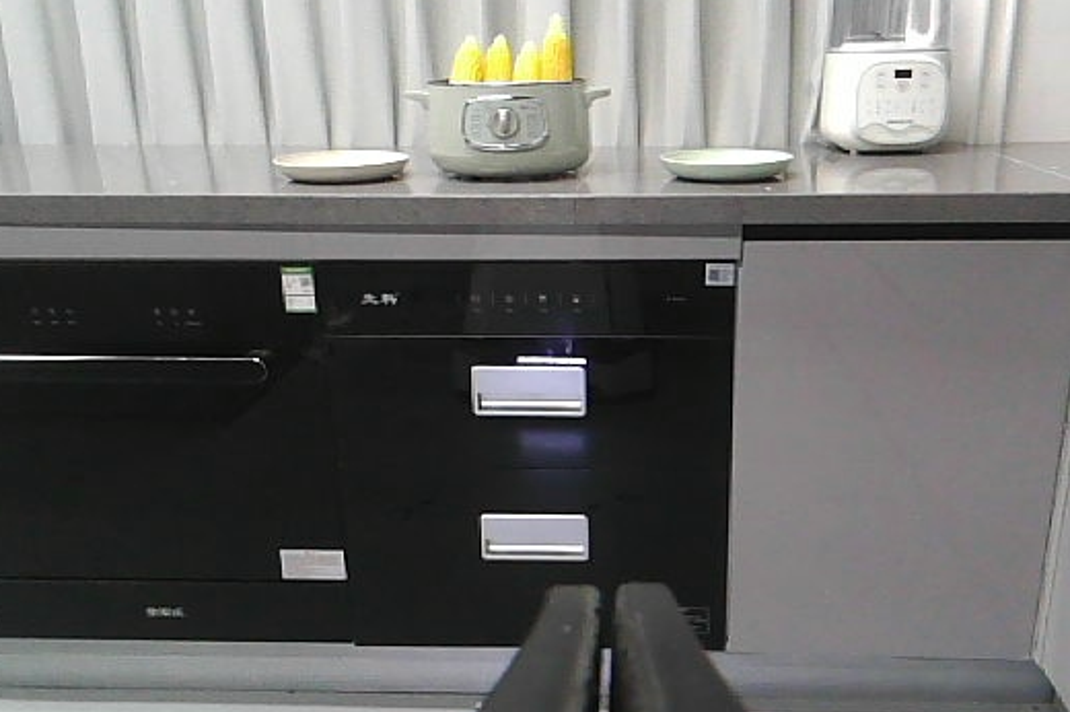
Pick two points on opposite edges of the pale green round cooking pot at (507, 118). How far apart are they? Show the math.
True size ~ 12.5 cm
Edge pixels: (507, 84), (508, 176)
Size in pixels = sqrt((508 - 507)**2 + (176 - 84)**2) = 92 px
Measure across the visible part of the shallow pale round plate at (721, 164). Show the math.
True size ~ 17.5 cm
Edge pixels: (663, 164), (787, 164)
Size in pixels = 787 - 663 = 124 px
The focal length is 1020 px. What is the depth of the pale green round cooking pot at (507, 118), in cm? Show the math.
Depth = focal length * true size / size in pixels = 1020 * 12.5 / 92 = 138.6 cm
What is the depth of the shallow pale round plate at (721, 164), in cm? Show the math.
Depth = focal length * true size / size in pixels = 1020 * 17.5 / 124 = 144.0 cm
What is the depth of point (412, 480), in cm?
152.4
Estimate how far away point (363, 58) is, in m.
1.916
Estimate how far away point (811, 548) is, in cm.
153.5
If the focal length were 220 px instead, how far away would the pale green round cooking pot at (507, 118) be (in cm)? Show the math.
Depth = focal length * true size / size in pixels = 220 * 12.5 / 92 = 29.9 cm
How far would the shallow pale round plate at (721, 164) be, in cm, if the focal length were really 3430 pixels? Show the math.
Depth = focal length * true size / size in pixels = 3430 * 17.5 / 124 = 484.1 cm
